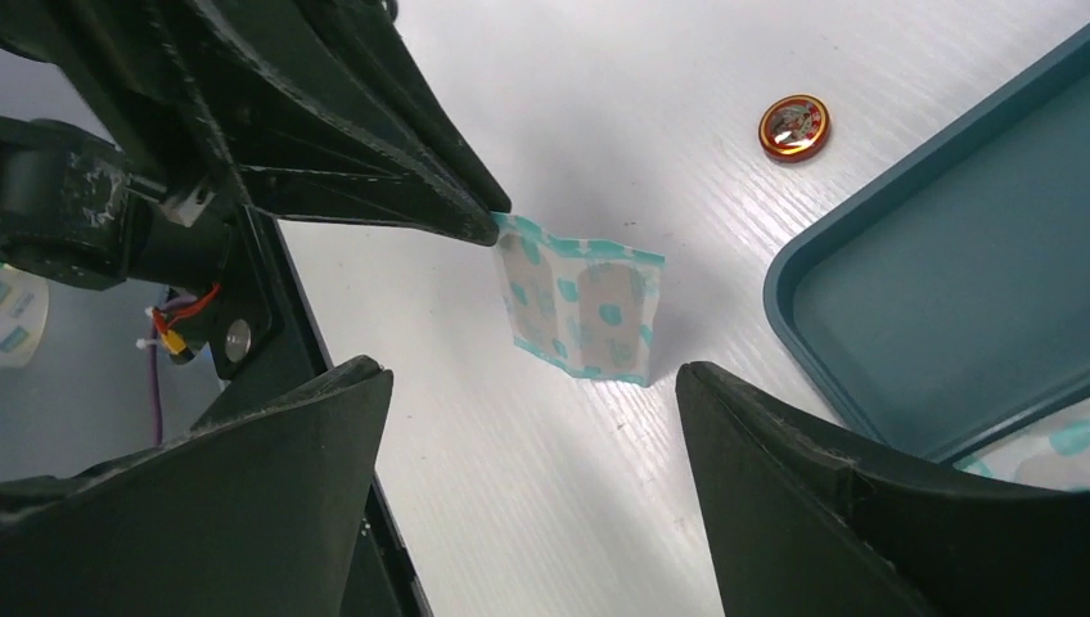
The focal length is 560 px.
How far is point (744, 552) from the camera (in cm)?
10.3
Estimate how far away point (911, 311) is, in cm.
18.9
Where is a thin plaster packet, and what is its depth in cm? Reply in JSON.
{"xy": [581, 302], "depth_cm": 19.0}
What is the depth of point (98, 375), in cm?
52.2
